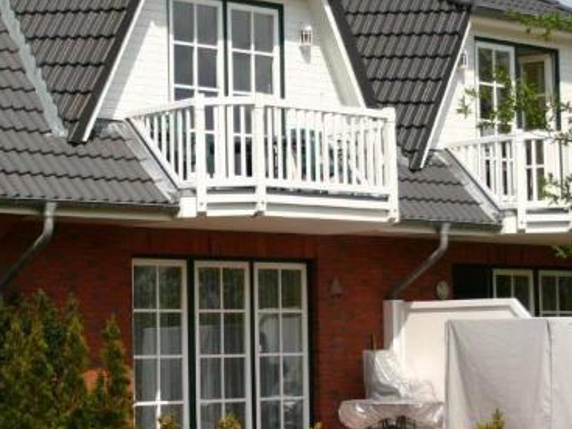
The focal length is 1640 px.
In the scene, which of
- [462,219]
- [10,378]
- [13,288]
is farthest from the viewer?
[462,219]

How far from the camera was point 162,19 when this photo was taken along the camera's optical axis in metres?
18.8

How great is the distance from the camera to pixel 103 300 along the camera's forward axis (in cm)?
1805

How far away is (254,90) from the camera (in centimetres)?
1971

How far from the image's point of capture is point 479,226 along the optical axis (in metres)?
20.7

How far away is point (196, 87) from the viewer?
1908cm

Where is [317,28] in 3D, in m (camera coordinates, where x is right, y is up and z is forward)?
(0.39, 2.31, 20.45)

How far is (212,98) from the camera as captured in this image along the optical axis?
57.7ft

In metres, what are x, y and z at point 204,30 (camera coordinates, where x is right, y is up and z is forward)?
(-0.97, 2.19, 19.42)

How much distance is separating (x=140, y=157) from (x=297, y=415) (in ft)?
13.7

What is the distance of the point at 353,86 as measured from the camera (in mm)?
20402

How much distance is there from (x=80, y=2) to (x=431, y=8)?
529 cm

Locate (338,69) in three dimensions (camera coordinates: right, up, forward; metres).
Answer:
(0.64, 1.81, 20.48)

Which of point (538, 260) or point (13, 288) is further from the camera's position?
point (538, 260)

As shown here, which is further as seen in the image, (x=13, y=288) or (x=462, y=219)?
(x=462, y=219)

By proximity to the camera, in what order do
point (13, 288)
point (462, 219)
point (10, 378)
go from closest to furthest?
point (10, 378), point (13, 288), point (462, 219)

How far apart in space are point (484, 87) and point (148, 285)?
626 cm

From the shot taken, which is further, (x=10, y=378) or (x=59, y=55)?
(x=59, y=55)

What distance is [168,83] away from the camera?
18.8 meters

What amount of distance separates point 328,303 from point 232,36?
11.5 feet

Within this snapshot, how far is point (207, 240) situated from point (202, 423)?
2.15 m

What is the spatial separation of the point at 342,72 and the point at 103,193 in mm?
4619

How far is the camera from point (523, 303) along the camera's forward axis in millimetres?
23319
